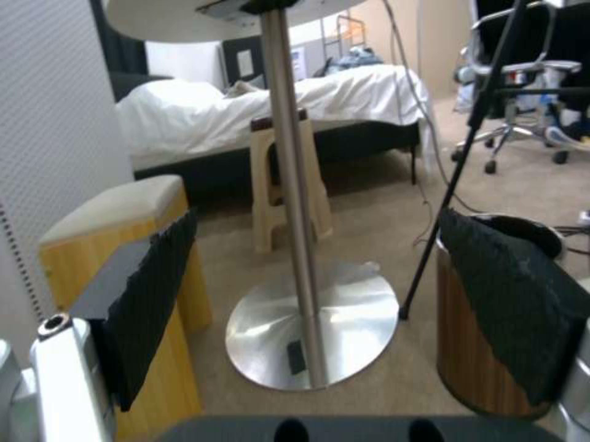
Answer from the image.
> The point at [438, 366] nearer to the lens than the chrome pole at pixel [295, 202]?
Yes.
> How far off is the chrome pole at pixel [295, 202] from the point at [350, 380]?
Best guess: 384 mm.
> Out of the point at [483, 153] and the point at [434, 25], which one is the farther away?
Farther: the point at [434, 25]
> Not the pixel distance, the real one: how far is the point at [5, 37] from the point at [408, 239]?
It's about 1380 mm.
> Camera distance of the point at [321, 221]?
I'd say 1444 mm.
